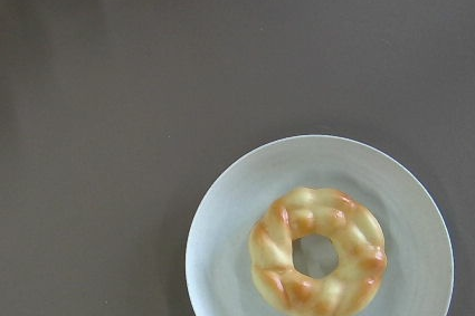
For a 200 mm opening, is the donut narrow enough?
yep
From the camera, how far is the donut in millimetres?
401
